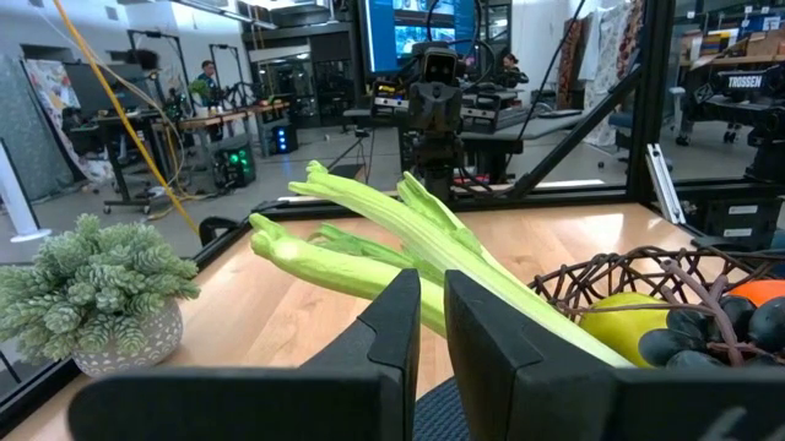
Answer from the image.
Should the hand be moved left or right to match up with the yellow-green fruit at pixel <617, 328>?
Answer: Right, no doubt.
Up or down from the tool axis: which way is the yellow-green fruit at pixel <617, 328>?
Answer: The gripper should go down.
